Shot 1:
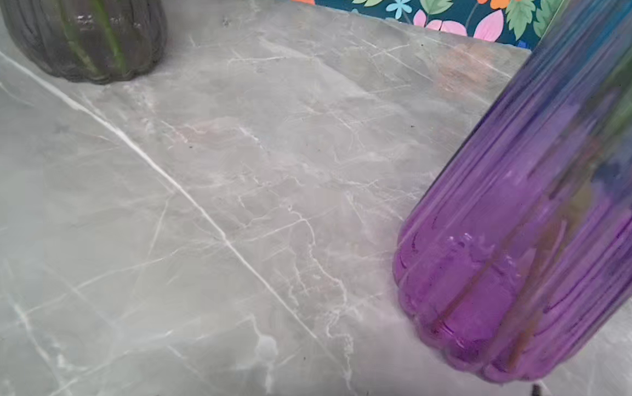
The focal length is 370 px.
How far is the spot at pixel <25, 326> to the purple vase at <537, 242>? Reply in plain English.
Approximately 0.225 metres.

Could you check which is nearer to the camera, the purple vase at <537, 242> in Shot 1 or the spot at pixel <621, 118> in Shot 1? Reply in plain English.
The spot at pixel <621, 118> in Shot 1 is closer.

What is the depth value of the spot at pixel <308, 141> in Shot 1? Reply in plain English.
Its depth is about 0.289 metres.

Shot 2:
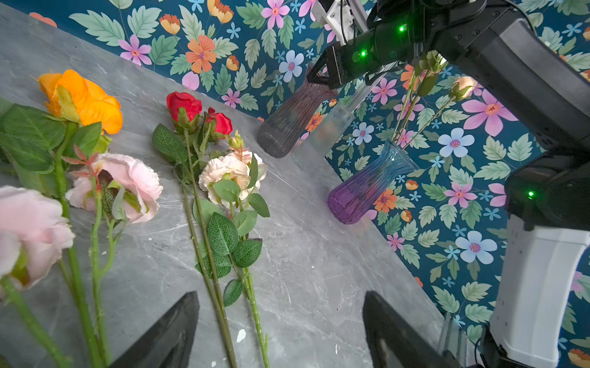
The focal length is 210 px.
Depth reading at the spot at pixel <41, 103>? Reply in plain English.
Maybe 0.246 metres.

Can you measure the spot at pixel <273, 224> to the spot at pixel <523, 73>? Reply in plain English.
It comes to 0.379 metres.

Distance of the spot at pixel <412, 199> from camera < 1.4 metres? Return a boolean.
True

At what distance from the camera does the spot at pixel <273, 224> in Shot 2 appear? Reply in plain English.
The depth is 0.374 metres.

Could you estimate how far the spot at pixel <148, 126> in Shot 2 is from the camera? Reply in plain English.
I'd say 0.334 metres.

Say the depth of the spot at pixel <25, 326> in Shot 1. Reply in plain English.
The spot at pixel <25, 326> in Shot 1 sits about 0.179 metres away.

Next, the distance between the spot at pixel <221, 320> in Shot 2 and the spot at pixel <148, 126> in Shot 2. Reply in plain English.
0.297 metres

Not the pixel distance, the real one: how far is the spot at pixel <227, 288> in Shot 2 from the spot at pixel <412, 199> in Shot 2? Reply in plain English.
Around 0.708 metres.

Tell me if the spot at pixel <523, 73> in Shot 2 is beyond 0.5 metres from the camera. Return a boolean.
False

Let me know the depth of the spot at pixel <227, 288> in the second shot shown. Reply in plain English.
Close to 0.240 metres.

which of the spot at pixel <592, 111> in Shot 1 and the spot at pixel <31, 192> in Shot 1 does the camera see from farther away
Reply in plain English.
Farther: the spot at pixel <31, 192> in Shot 1

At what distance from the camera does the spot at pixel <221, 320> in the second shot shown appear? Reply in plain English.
That's 0.211 metres.

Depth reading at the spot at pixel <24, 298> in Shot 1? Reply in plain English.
Maybe 0.186 metres.

